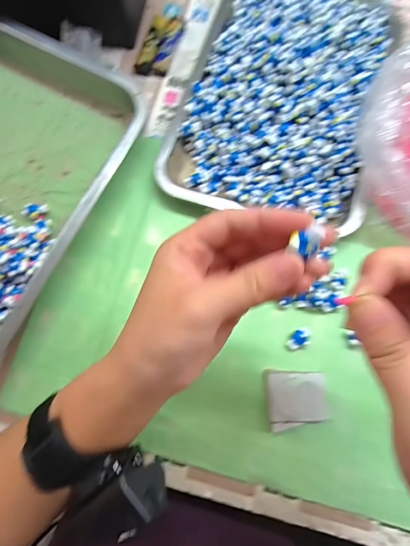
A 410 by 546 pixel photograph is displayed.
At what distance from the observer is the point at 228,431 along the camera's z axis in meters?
0.281

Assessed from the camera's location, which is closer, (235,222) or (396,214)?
(235,222)

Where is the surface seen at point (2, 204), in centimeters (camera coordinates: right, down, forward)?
(-20.7, -7.0, 32.1)

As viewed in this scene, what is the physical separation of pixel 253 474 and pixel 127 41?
1.571 feet

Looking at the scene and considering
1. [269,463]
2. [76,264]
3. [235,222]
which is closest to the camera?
[235,222]

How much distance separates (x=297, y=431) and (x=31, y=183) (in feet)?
1.161

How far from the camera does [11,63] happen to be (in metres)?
0.353

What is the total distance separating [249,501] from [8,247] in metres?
0.303

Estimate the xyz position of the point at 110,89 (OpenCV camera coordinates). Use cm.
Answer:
(-9.7, -18.9, 32.4)

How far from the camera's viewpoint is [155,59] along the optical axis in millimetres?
362

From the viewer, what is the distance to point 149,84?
365mm

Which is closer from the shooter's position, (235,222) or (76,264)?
(235,222)

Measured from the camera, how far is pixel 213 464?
0.275 m

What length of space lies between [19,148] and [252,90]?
0.254 meters

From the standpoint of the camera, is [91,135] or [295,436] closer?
[295,436]

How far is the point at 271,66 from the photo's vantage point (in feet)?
1.023

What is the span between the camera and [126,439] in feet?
0.660

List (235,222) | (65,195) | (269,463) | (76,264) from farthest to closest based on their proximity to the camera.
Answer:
(65,195)
(76,264)
(269,463)
(235,222)

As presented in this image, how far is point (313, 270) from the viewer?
0.160 metres

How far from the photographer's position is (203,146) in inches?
12.80

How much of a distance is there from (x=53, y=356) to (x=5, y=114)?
0.274m

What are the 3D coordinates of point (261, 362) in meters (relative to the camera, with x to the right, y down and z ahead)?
(0.053, 0.083, 0.291)

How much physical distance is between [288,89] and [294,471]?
0.354 m
